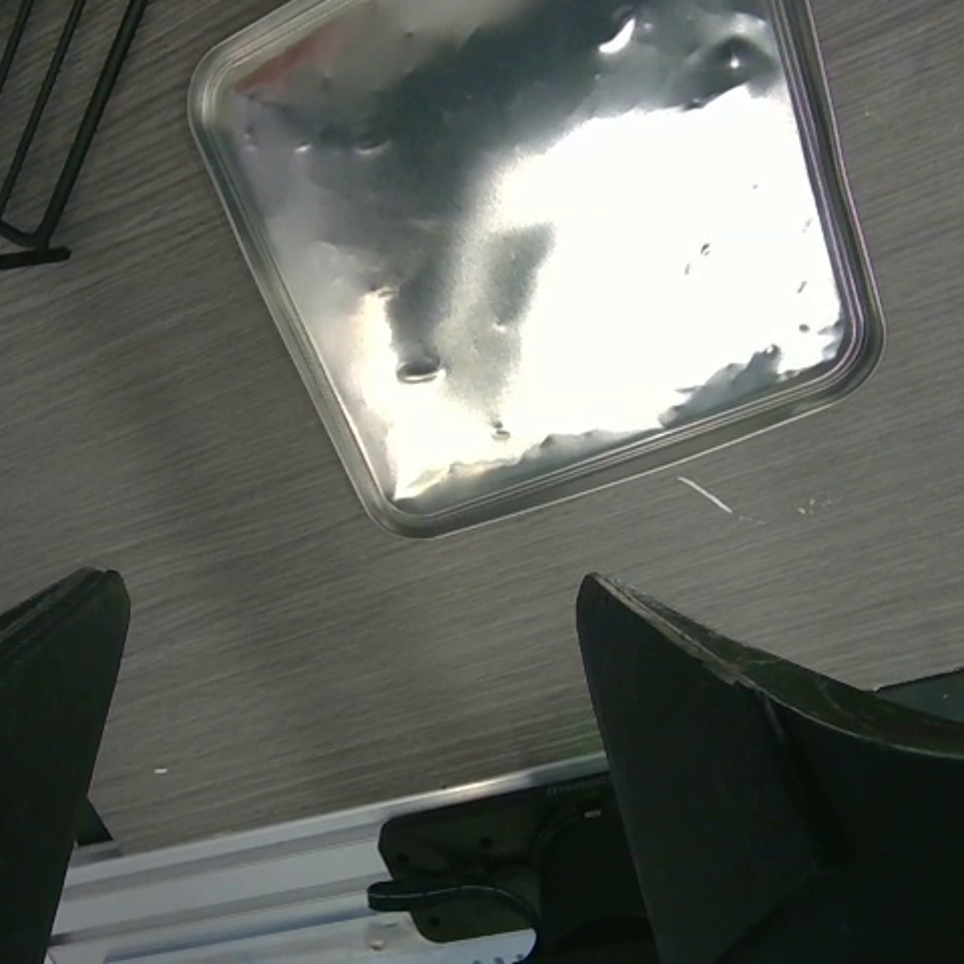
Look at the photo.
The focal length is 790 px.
Should the end effector go left or right so it's aligned with the silver lid at pixel (547, 242)?
=> right
Work out how far the silver lid at pixel (547, 242) is from the camera's viewpoint.
=> roughly 10.5 inches
